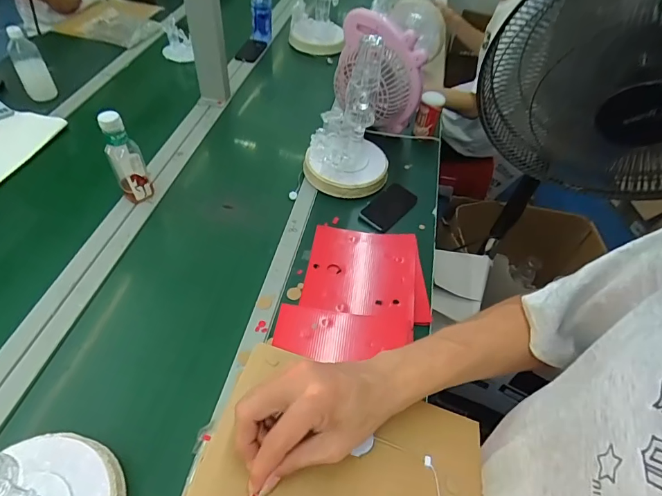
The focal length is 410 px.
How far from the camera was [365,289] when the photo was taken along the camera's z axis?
82.3 centimetres

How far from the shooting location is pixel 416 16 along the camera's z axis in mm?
1261

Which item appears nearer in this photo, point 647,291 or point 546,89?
point 647,291

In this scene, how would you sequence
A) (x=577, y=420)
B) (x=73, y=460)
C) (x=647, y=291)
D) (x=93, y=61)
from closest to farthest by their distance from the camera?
(x=577, y=420)
(x=647, y=291)
(x=73, y=460)
(x=93, y=61)

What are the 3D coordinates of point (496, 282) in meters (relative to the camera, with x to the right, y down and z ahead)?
(0.424, 0.088, 1.044)

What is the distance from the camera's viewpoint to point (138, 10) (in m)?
1.687

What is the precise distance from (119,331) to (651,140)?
95.6 centimetres

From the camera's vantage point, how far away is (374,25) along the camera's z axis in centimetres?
101.6

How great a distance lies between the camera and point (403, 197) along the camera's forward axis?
3.322 ft

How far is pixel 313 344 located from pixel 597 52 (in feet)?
1.915

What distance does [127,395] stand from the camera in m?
0.785

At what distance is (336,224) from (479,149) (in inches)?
29.98

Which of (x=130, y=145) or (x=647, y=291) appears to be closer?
(x=647, y=291)

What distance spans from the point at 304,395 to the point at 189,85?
1526mm

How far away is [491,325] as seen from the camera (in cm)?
38.4

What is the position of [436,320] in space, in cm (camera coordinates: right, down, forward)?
(24.1, 16.5, 93.1)

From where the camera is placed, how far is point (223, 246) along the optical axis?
1010 mm

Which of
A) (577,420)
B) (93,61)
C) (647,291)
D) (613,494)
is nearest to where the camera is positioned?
(613,494)

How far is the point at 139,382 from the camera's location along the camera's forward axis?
0.816 m

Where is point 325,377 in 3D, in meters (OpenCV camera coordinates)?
(-0.004, 0.092, 0.290)

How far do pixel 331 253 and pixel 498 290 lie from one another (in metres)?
0.469

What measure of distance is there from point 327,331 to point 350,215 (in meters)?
0.359

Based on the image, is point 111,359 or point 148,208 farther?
point 148,208
